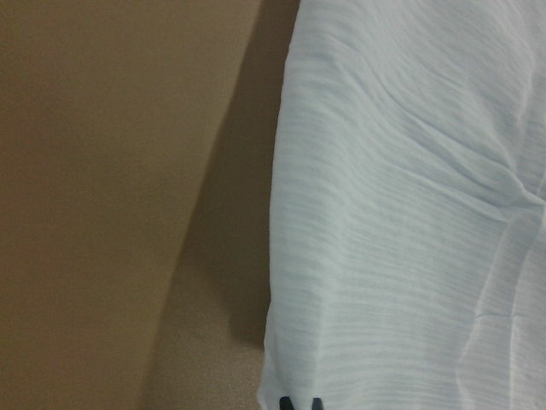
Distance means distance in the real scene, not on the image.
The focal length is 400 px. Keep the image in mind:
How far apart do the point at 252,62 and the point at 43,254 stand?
12.0 centimetres

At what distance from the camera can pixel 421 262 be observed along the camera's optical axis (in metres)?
0.221

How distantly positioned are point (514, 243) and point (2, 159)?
0.272m

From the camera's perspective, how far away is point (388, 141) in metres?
0.202

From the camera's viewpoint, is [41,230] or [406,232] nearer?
[41,230]

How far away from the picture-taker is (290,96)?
0.552ft

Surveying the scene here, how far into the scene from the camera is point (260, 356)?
196 mm

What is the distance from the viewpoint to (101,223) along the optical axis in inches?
6.52

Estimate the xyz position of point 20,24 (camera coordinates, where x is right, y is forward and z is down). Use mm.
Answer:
(-95, 149, -69)

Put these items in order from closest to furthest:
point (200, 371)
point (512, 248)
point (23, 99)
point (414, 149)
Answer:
1. point (23, 99)
2. point (200, 371)
3. point (414, 149)
4. point (512, 248)

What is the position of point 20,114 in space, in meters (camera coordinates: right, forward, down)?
(-0.097, 0.152, -0.036)

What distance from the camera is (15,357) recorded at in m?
0.160

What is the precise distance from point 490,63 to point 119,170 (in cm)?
20.5

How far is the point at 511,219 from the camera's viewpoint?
0.241 m

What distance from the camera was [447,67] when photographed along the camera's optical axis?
8.35 inches

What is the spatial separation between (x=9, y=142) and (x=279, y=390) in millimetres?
140

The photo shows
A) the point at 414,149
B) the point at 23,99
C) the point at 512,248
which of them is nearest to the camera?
the point at 23,99

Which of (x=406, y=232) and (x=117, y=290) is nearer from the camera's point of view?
(x=117, y=290)

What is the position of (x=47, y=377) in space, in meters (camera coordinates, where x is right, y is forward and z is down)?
(-0.094, 0.164, 0.071)

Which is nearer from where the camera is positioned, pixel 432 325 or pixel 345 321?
pixel 345 321

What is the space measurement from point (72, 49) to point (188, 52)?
45mm

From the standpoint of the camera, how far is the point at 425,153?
21.3 cm

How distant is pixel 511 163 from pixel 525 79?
50mm
